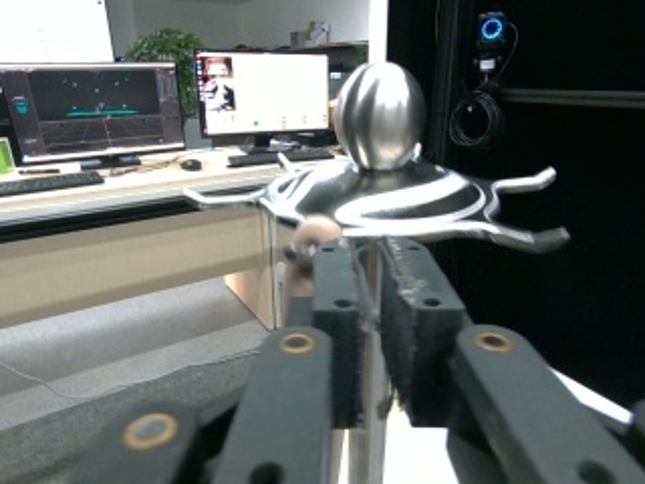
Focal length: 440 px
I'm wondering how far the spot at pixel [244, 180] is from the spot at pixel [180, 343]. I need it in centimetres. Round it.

85

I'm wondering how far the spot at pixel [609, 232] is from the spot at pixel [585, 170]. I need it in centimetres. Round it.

18

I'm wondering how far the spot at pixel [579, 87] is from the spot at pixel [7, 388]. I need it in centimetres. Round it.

219

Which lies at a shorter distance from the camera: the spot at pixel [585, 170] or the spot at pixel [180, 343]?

spot at pixel [585, 170]

